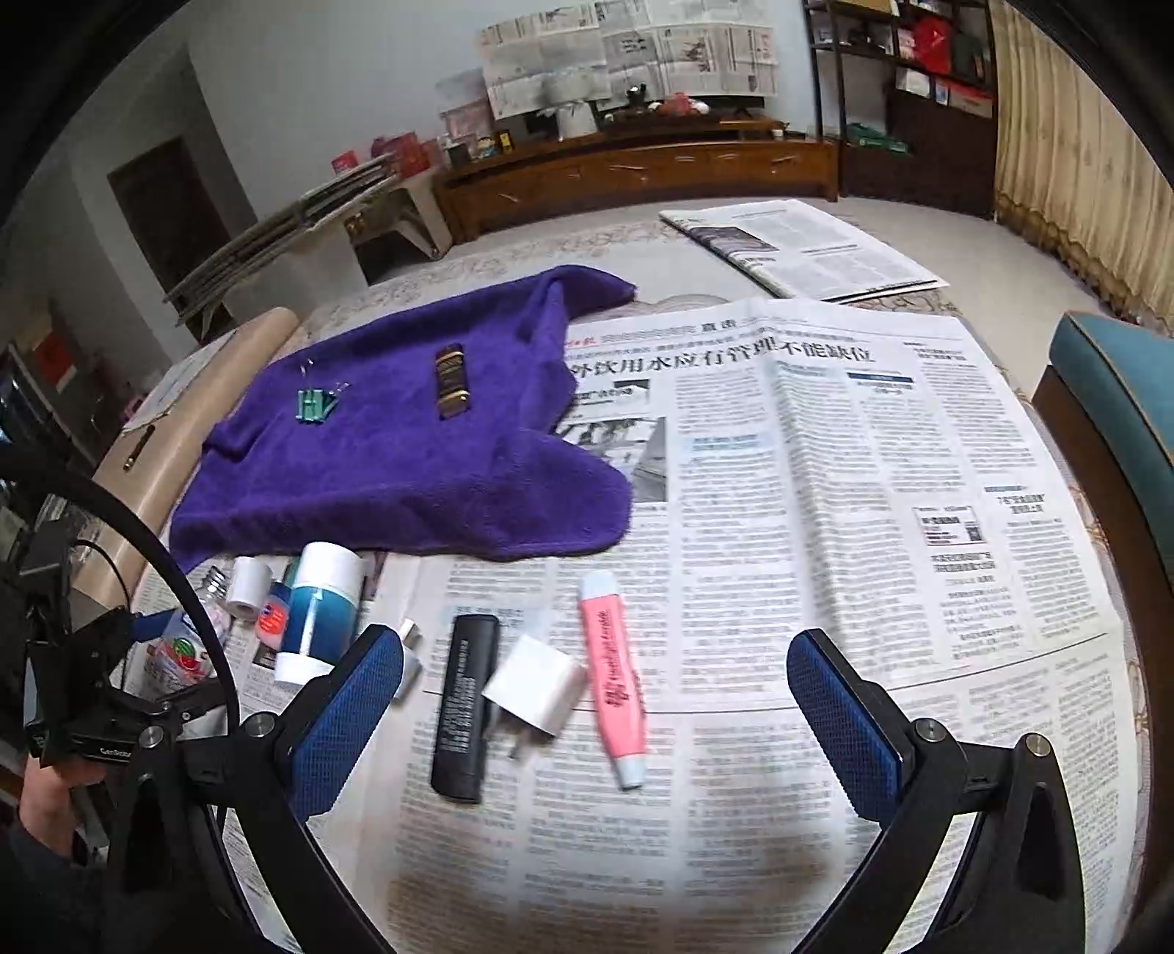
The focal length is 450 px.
the pink flashlight pen real width	1.7 centimetres
depth to the newspaper at (797, 249)	35.4 centimetres
